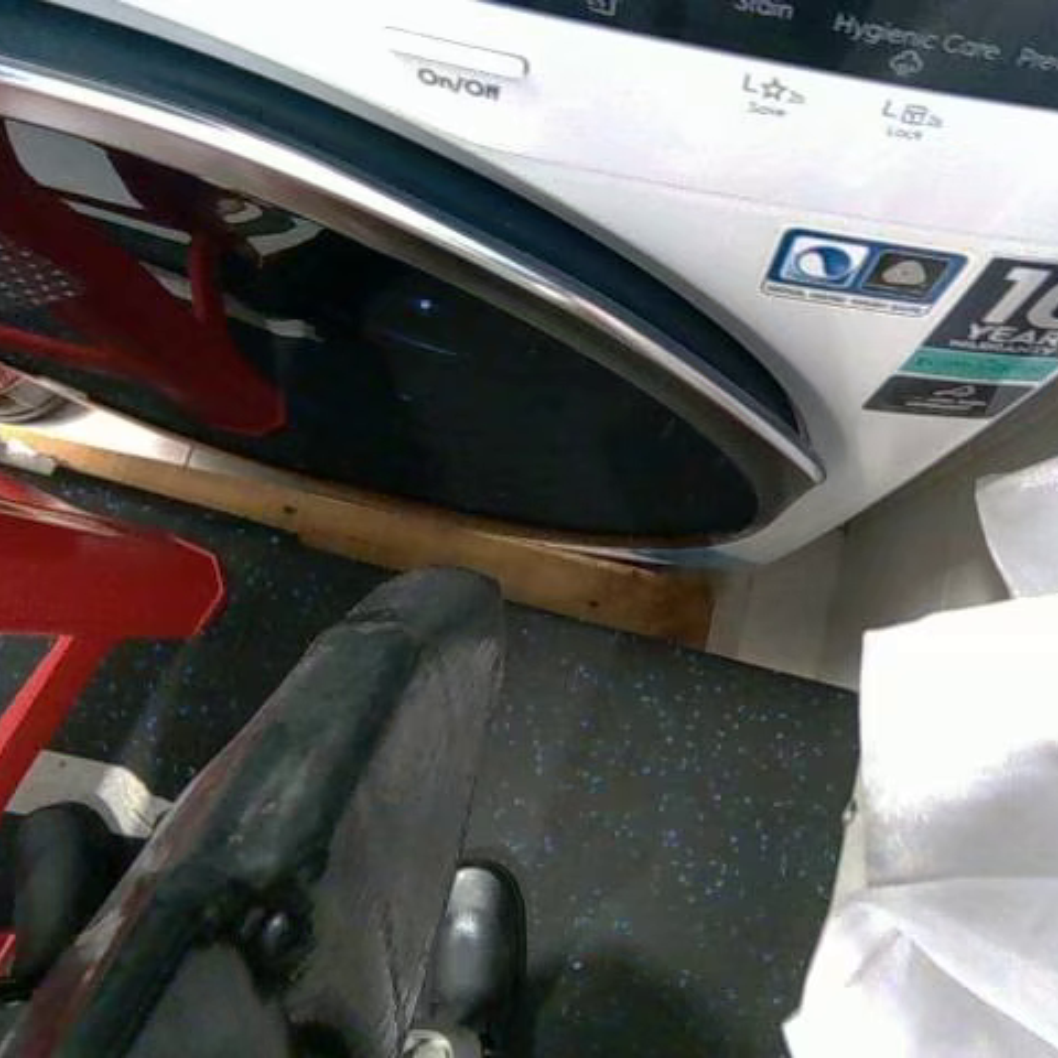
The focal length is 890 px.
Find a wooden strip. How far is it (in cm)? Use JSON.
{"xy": [662, 605], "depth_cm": 74.3}
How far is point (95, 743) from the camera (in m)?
0.637
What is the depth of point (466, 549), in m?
0.734
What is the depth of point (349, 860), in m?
0.060
